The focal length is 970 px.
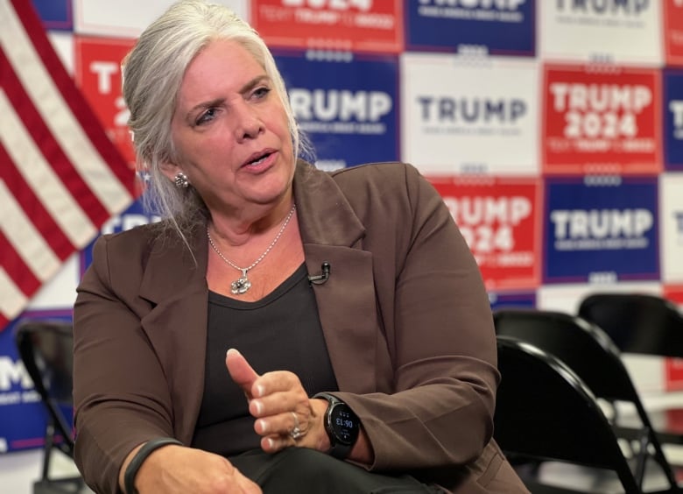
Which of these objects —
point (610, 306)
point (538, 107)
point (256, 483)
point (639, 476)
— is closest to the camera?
point (256, 483)

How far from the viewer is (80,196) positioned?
3783 millimetres

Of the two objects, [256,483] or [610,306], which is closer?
[256,483]

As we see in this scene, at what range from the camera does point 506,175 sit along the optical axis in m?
4.64

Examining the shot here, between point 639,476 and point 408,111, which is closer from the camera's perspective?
point 639,476

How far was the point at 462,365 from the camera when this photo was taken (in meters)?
1.72

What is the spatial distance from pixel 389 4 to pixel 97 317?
284 centimetres

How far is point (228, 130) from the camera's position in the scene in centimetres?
191

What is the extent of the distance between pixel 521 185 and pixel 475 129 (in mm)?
363

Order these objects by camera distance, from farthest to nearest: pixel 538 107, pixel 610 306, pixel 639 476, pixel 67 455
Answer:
pixel 538 107
pixel 610 306
pixel 67 455
pixel 639 476

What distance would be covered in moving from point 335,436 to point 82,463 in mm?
508

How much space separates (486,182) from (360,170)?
2.66 meters

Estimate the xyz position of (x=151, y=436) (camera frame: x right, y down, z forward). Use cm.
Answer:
(-32, 32, 164)

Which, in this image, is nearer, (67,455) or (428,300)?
(428,300)

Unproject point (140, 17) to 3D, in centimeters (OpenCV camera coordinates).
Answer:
(-80, -91, 385)

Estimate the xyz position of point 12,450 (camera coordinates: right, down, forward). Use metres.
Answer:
(-1.25, 0.77, 3.70)

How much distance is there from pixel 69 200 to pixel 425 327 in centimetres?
235

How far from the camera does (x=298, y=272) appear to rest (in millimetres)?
1891

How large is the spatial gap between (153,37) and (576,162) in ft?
10.9

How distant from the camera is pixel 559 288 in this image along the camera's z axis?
4.79 m

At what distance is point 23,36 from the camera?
3.64 m

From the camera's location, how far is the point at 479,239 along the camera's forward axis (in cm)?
458

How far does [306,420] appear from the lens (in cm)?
149
